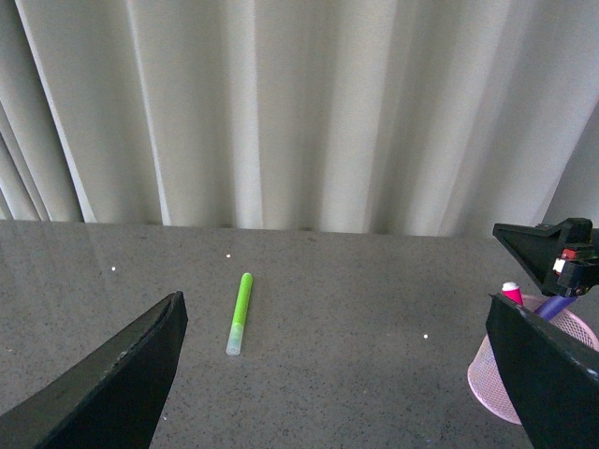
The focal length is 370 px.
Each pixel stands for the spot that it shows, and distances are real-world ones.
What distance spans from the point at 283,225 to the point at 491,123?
0.382m

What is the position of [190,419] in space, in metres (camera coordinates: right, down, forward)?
(-0.105, 0.183, 0.358)

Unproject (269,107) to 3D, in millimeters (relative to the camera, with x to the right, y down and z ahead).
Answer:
(-43, -176, 534)

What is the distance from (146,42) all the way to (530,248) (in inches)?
19.62

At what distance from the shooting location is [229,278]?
0.539 meters

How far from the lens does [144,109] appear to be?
0.537 m

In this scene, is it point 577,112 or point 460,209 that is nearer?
point 577,112

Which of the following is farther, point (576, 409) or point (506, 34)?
point (506, 34)

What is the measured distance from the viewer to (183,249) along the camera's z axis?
59.2cm

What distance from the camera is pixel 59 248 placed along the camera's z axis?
57.9 centimetres

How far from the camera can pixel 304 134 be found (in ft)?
1.911

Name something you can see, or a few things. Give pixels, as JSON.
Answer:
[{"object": "cup", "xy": [493, 384]}]

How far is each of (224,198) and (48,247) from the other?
285 mm

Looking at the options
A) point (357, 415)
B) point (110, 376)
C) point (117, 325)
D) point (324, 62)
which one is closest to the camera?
point (110, 376)

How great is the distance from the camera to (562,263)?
285 millimetres

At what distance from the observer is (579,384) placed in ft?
0.232

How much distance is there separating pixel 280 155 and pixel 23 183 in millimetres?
426

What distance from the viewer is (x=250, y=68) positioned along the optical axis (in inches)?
19.76
